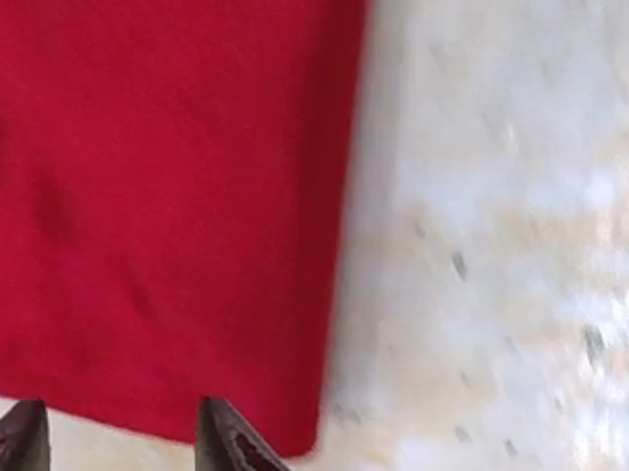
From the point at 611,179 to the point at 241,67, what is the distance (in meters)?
0.072

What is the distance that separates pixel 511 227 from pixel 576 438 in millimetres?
47

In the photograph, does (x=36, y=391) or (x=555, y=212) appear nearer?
(x=555, y=212)

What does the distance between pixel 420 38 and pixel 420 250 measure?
0.135ft

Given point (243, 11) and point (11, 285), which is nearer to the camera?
point (243, 11)

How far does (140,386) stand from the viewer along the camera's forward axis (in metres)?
0.201

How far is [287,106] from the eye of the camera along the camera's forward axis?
182mm

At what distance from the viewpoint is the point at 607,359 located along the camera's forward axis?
18.8cm

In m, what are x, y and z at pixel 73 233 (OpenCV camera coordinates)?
(-0.053, -0.001, 0.193)

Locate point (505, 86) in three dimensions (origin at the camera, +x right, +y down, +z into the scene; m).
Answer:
(0.034, -0.027, 0.177)

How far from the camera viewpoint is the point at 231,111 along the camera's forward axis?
18.3cm

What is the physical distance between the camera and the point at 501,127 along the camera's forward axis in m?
0.179

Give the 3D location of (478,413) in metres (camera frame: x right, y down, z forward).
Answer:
(0.033, 0.037, 0.194)

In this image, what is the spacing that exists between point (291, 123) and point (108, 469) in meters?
0.094

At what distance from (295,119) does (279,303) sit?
1.53 inches

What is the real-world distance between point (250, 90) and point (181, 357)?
0.061 metres

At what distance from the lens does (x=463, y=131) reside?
0.180 metres

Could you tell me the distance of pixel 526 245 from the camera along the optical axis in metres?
0.184

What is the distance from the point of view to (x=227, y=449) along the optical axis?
0.114 m

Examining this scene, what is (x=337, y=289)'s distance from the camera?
0.625 ft

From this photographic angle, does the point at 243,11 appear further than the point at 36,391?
No
